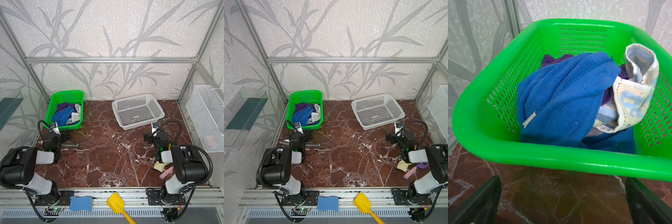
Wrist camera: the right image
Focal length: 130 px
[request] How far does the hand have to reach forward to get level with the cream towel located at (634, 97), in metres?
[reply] About 0.110 m
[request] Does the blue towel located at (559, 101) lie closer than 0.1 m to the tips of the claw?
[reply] Yes
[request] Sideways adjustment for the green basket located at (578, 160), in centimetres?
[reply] Right: 1.1 cm
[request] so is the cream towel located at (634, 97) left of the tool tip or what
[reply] No
